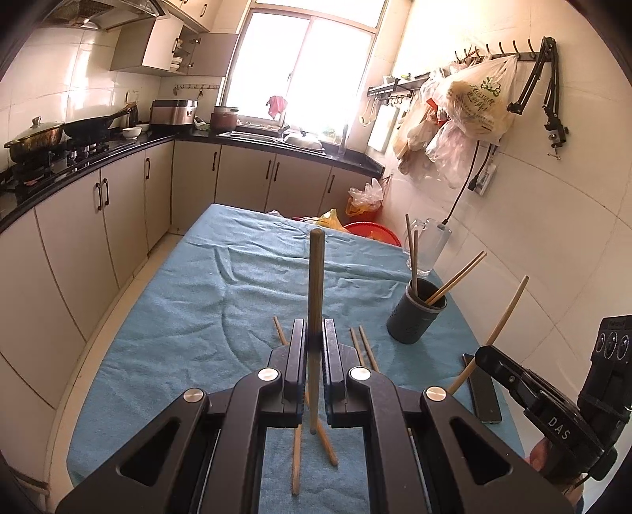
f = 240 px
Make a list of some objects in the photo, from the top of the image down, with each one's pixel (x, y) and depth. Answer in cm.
- pink cloth: [277, 104], 151.6 cm
- rice cooker: [175, 114], 115.5 cm
- white bowl: [130, 133], 96.1 cm
- white plastic bag: [451, 151], 71.2 cm
- clear glass pitcher: [433, 235], 60.2 cm
- dark gray cup: [410, 318], 38.4 cm
- black smartphone: [486, 405], 30.2 cm

